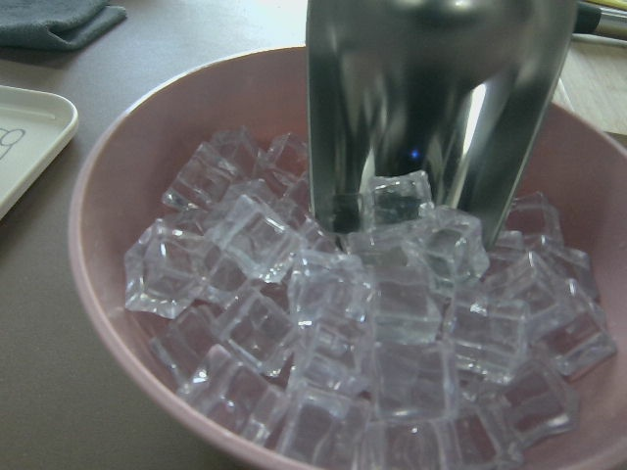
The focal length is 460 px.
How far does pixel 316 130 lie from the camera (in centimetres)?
18.6

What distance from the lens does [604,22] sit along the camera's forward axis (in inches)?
17.41

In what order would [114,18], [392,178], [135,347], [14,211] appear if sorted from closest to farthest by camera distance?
[135,347] → [392,178] → [14,211] → [114,18]

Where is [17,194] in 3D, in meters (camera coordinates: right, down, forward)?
(-0.170, -0.025, 0.260)

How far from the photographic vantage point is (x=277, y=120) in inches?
9.10

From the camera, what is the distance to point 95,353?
8.19 inches

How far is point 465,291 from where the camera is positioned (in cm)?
16.2

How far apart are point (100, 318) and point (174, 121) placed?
10.9 cm

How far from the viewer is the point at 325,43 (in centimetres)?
17.9

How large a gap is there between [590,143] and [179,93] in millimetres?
171

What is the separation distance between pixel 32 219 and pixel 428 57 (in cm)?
22.7

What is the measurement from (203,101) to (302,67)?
5.3cm

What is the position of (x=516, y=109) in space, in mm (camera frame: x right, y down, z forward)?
(76, -48, 170)

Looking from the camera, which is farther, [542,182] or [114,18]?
[114,18]

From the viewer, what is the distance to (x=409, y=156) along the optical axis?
184 mm

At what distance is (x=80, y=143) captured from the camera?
12.03 inches

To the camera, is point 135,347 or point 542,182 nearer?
point 135,347

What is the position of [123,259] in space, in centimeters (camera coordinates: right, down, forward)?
(-6.6, 0.8, 15.9)

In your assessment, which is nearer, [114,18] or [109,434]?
[109,434]

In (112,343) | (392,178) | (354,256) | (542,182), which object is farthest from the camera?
(542,182)

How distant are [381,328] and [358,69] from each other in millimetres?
100

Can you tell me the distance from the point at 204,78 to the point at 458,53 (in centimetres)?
10.9

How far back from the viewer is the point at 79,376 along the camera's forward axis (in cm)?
20.0
